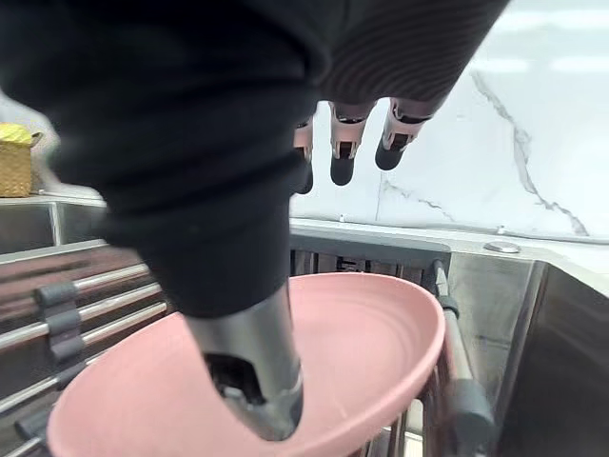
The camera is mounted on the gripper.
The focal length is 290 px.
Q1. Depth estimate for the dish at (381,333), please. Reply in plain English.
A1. The dish at (381,333) has a depth from the camera of 6.9 inches.

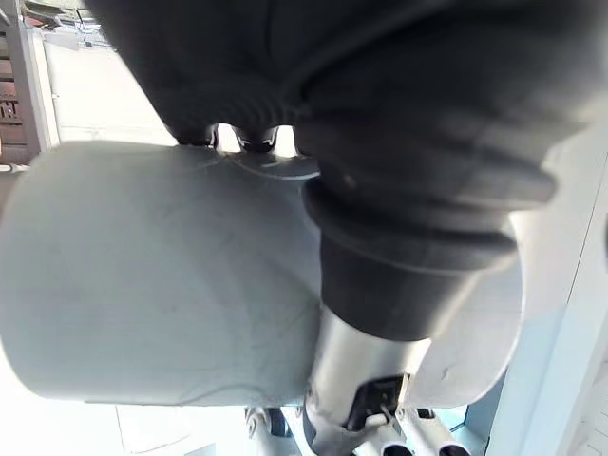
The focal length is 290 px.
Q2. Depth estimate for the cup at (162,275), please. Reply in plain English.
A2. The cup at (162,275) has a depth from the camera of 3.0 inches.

